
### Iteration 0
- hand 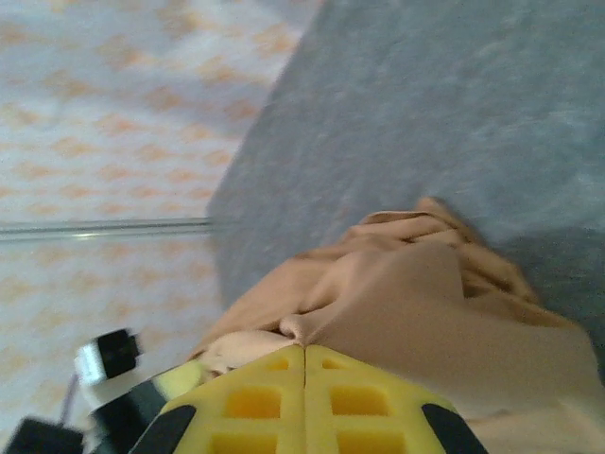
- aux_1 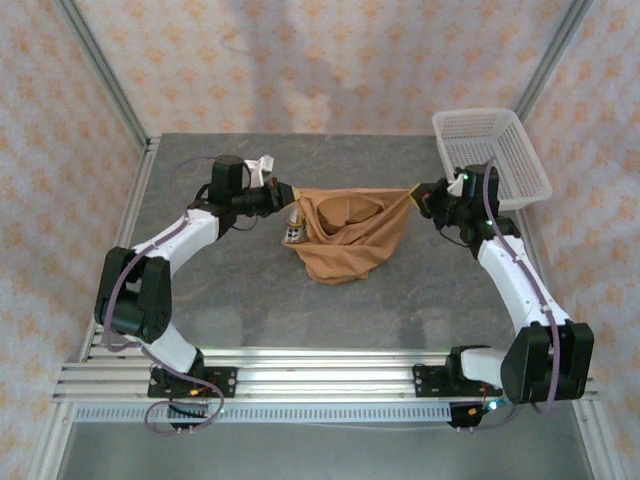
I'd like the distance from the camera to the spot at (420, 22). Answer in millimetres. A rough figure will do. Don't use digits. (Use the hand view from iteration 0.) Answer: Three hundred thirty millimetres

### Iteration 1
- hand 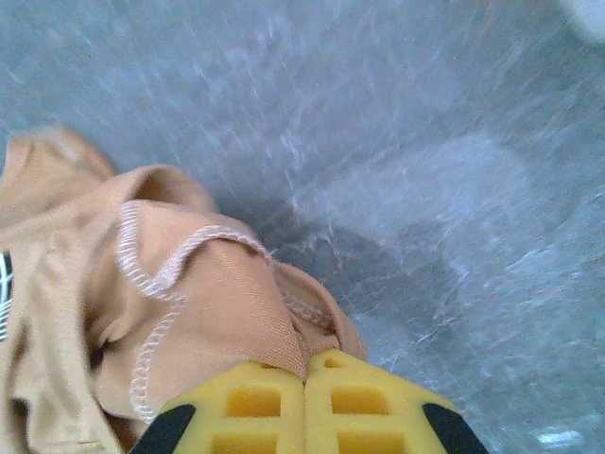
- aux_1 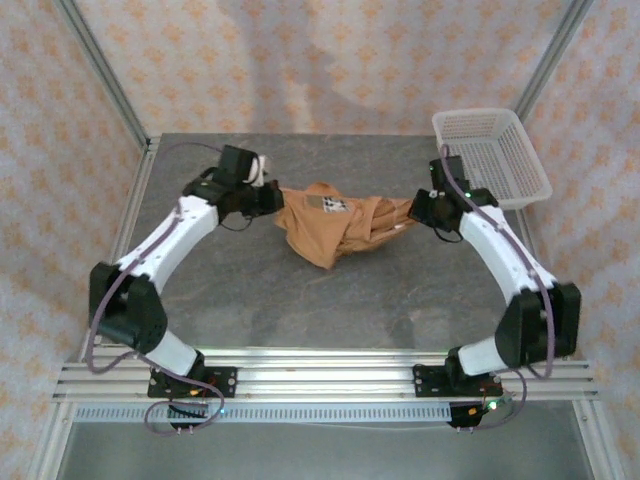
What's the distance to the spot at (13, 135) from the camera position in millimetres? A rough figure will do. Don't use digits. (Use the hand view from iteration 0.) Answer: Five hundred forty-seven millimetres
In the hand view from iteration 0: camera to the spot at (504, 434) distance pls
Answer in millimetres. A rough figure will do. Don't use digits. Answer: Two hundred eighteen millimetres
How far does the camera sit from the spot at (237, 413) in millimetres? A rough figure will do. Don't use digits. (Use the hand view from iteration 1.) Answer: Seventy-one millimetres
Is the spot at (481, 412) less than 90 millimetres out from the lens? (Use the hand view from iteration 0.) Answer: Nope
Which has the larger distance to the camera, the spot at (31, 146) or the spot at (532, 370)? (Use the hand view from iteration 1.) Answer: The spot at (31, 146)
